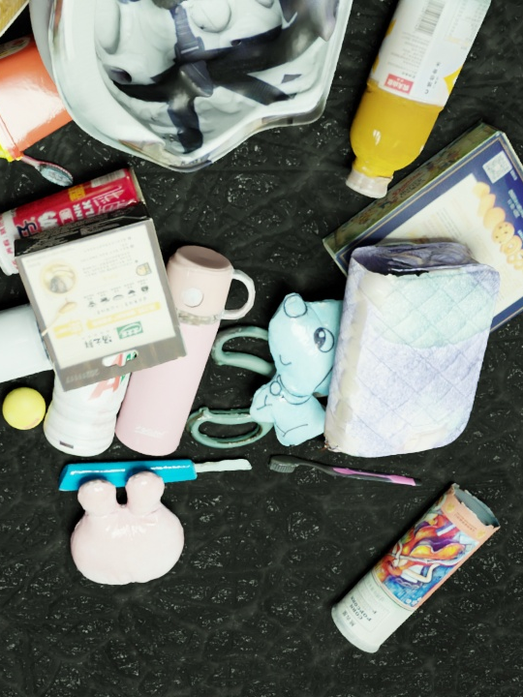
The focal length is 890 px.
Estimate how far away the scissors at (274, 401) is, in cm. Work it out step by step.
Edge pixels: (188, 418), (325, 418)
True size across the line of sight: about 13.8 cm
Size in the image = 325 - 188 = 137 px
Distance = focal length * true size / size in the image = 890 * 13.8 / 137 = 89.6 cm
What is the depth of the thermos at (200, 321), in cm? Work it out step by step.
Edge pixels: (214, 249), (147, 456)
True size across the line of sight: about 20.3 cm
Size in the image = sqrt((214 - 147)^2 + (456 - 249)^2) = 218 px
Distance = focal length * true size / size in the image = 890 * 20.3 / 218 = 82.9 cm
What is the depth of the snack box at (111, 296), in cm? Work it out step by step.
Edge pixels: (79, 221), (122, 375)
True size across the line of sight: about 13.2 cm
Size in the image = sqrt((122 - 79)^2 + (375 - 221)^2) = 160 px
Distance = focal length * true size / size in the image = 890 * 13.2 / 160 = 73.4 cm
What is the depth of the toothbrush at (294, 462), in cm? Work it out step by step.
Edge pixels: (269, 463), (413, 478)
True size across the line of sight: about 16.0 cm
Size in the image = sqrt((413 - 269)^2 + (478 - 463)^2) = 145 px
Distance = focal length * true size / size in the image = 890 * 16.0 / 145 = 98.2 cm
